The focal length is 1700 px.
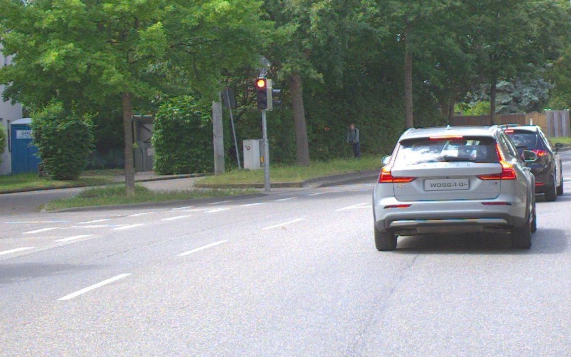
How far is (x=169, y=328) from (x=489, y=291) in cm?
364

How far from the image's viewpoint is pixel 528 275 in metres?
17.0

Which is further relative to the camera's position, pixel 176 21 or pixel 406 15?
pixel 406 15

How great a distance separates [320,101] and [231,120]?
44.0ft

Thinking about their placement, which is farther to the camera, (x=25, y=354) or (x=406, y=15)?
(x=406, y=15)

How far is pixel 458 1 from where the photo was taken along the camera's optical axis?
64836 mm

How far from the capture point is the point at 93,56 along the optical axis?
41843 millimetres

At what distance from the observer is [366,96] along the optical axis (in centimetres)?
7189

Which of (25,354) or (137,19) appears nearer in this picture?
(25,354)

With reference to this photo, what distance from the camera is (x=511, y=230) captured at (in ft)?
65.0

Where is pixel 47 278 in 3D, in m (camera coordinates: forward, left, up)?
(19.10, 2.65, -1.11)

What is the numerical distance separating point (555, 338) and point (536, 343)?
284 mm

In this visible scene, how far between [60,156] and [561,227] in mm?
37633

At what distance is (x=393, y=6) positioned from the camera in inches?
2533

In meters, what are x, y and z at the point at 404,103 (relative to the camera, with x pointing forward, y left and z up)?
(75.30, -5.26, 3.31)

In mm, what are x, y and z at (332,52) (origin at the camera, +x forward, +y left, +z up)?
(60687, -1664, 4472)

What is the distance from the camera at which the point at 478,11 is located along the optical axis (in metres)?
68.5

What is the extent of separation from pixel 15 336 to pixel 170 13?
29.2 meters

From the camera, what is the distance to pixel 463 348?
11442 mm

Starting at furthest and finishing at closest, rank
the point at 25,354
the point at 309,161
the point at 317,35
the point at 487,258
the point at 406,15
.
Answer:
the point at 406,15, the point at 309,161, the point at 317,35, the point at 487,258, the point at 25,354

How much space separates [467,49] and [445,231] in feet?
164

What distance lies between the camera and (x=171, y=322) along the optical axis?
13393 millimetres

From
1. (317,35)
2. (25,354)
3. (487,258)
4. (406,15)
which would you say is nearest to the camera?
(25,354)
